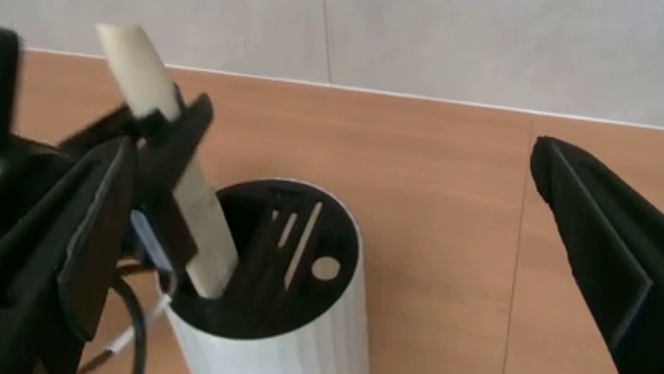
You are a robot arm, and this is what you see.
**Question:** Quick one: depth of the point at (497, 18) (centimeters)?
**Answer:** 72.6

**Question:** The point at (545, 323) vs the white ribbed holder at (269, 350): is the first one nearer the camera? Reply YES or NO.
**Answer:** NO

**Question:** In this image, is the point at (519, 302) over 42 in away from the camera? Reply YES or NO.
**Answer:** NO

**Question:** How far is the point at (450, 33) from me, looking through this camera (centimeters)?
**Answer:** 75.9

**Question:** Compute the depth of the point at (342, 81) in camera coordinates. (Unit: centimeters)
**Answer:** 87.1

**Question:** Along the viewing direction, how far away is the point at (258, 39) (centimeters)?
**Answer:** 85.9

